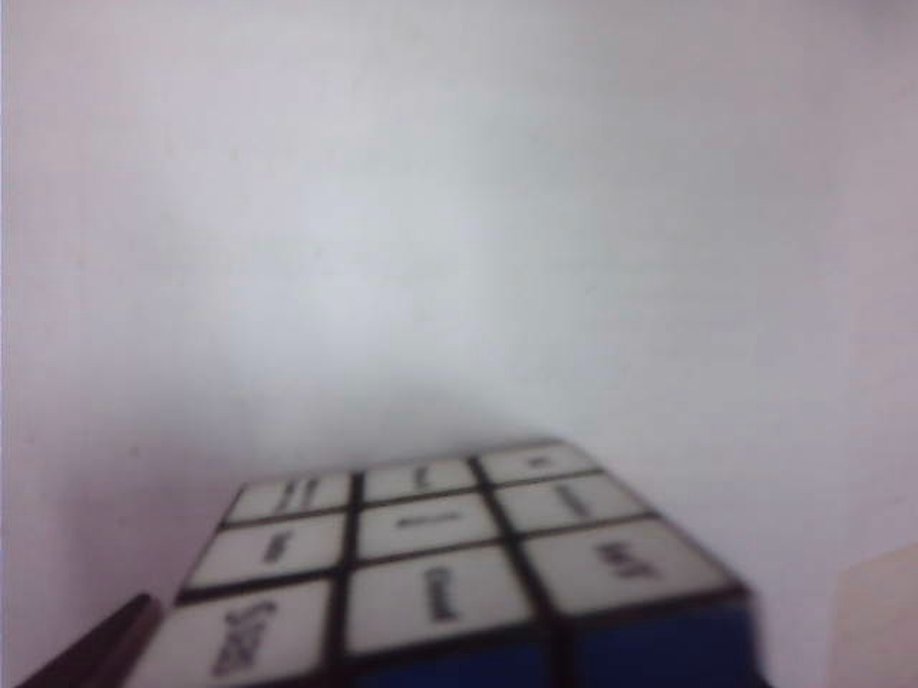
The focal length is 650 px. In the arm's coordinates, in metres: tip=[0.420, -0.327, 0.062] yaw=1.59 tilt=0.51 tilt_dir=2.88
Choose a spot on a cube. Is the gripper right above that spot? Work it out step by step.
Cube: pixel (445, 568)
Where the gripper would land: (401, 559)
Gap right in the image ≈ 0.002 m
Gap up in the image ≈ 0.015 m
Image right, in the arm's axes = (cos(yaw), sin(yaw)) = (cos(1.59), sin(1.59)) = (-0.019, 1.000)
Image up, in the arm's axes = (-sin(yaw), cos(yaw)) = (-1.000, -0.019)
Move = gap right * image right + gap up * image up = 0.002 * (-0.019, 1.000) + 0.015 * (-1.000, -0.019) = (-0.015, 0.002) m
Goal = tip + move = (0.420, -0.327) + (-0.015, 0.002) = (0.405, -0.325) m
Distance to move = sqrt((-0.015)^2 + 0.002^2) = 0.015 m
Lined up (within 0.02 m)? 0.015 < 0.02, so yes
